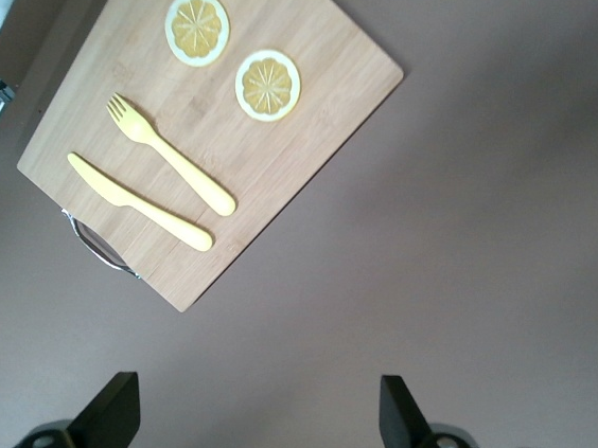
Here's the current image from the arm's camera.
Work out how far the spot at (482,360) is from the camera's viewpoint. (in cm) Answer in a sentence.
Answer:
The camera is separated from the spot at (482,360) by 42.1 cm.
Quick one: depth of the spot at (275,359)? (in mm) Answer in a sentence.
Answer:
The range from the camera to the spot at (275,359) is 463 mm.
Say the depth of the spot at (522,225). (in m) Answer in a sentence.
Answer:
Measured from the camera, the spot at (522,225) is 0.376 m away.
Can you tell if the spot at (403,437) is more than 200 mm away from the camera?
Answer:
no
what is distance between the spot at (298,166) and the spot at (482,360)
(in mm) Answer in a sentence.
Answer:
The actual distance between the spot at (298,166) and the spot at (482,360) is close to 274 mm.
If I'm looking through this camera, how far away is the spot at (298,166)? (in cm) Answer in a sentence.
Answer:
The spot at (298,166) lies at roughly 38.2 cm from the camera.
